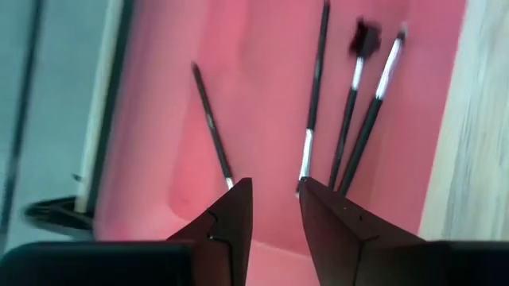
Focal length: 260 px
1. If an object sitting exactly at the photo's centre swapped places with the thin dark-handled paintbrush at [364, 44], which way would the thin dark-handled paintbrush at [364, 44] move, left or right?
Left.
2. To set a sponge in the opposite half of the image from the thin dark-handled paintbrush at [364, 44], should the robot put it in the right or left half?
Left.
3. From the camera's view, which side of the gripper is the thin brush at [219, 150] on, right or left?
Left.
